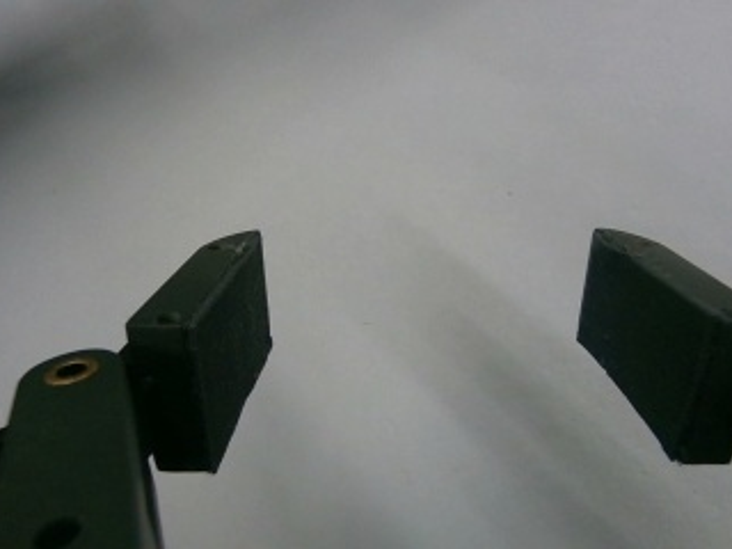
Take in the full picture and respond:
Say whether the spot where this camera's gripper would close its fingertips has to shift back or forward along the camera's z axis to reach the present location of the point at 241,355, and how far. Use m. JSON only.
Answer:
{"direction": "back", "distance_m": 0.022}

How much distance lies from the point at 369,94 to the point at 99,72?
165 mm

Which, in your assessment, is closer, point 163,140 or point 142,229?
point 142,229

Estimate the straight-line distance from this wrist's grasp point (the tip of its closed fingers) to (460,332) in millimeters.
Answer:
47

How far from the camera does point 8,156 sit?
0.26m

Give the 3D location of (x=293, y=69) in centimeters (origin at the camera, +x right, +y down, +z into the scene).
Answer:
(-3.4, -9.7, 23.6)

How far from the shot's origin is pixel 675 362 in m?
0.07

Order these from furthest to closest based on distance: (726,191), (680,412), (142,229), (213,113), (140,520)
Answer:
(213,113)
(142,229)
(726,191)
(680,412)
(140,520)

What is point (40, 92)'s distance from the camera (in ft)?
0.94

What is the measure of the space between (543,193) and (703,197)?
49mm

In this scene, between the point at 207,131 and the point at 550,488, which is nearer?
the point at 550,488

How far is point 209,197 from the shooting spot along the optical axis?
212mm

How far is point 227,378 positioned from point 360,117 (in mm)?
153

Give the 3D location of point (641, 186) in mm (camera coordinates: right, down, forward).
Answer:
(92, -29, 161)

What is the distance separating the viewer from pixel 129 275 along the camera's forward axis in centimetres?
20.4

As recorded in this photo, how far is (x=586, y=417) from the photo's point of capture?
0.437ft

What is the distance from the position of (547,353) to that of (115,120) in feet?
0.77

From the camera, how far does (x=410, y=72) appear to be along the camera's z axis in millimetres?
215

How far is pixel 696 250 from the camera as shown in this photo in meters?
0.15

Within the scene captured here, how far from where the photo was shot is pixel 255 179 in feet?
0.69

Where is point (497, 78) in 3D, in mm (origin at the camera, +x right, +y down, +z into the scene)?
(54, -80, 200)

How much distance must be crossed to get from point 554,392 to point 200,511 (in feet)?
0.36

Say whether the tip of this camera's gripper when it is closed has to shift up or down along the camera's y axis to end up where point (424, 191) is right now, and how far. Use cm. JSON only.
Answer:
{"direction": "up", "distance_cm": 3.7}

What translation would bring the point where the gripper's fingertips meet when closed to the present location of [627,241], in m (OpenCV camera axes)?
(0.035, -0.013, -0.021)

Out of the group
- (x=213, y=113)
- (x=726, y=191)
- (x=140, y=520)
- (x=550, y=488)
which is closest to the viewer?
(x=140, y=520)

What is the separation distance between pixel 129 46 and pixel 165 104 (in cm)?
6.4

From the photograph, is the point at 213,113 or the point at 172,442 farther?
the point at 213,113
